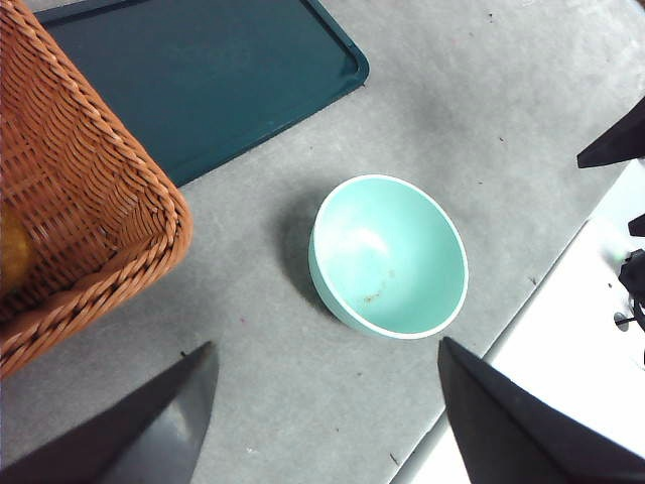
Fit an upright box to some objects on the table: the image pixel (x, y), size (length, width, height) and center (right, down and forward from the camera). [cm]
1. mint green bowl: [385, 258], [12.4, 11.4, 5.2], [4.2, 1.4, 34.2] cm

